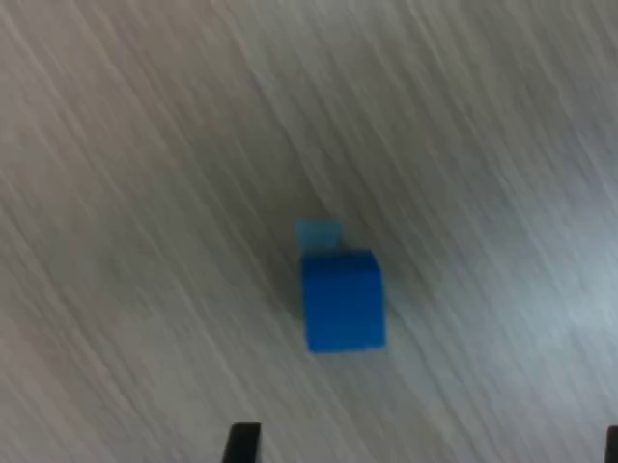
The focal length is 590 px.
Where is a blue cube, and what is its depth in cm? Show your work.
Location: (342, 284)
Edges: (304, 304), (382, 298)
Apparent size = √((382 - 304)² + (304 - 298)²) = 78 px
Physical size ≈ 2.4 cm
Distance from the camera = focal length × physical size / apparent size = 590 × 2.4 / 78 = 18.2 cm
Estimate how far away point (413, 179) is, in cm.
20.3
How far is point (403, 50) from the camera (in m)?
0.195
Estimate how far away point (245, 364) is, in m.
0.215
